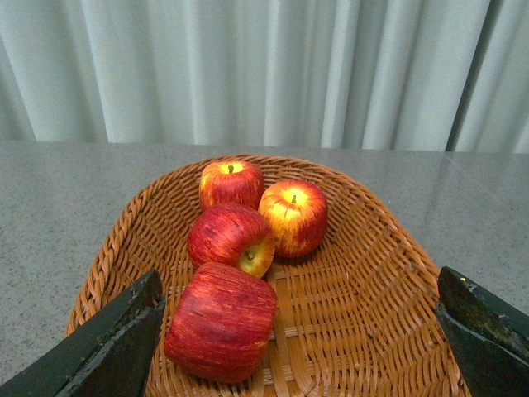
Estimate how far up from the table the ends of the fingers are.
About 151 millimeters.
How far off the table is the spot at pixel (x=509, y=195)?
About 0 millimeters.
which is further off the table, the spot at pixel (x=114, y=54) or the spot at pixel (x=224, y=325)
The spot at pixel (x=114, y=54).
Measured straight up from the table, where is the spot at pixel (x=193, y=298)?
About 78 millimeters.
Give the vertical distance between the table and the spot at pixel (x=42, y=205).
About 0 millimeters.
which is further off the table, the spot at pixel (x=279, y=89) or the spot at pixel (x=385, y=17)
The spot at pixel (x=385, y=17).
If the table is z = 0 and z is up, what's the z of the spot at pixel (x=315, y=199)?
About 73 millimeters.
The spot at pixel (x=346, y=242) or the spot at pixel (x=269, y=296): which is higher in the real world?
The spot at pixel (x=269, y=296).
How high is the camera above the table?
About 220 millimeters.
